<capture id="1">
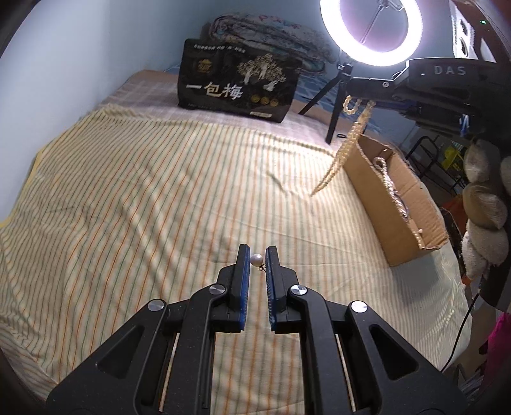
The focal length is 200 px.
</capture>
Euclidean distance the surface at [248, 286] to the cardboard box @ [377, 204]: 0.266 m
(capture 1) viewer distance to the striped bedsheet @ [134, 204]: 0.190 m
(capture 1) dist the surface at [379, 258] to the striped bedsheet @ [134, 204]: 0.332 m
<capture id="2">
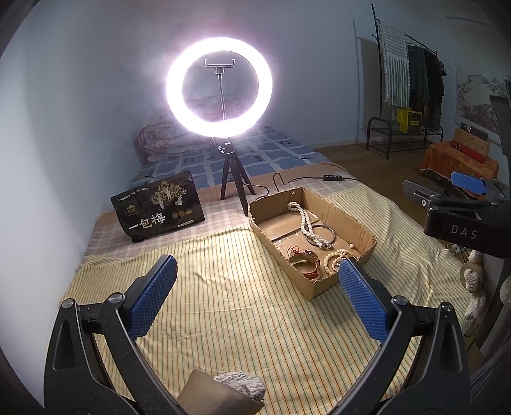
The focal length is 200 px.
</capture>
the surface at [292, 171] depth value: 0.748 m
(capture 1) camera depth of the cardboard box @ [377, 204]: 0.266 m
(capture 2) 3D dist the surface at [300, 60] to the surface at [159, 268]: 2.035 m
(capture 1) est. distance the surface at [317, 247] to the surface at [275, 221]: 0.061 m
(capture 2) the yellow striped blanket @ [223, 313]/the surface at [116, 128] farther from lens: the surface at [116, 128]
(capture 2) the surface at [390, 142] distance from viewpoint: 1.550 m
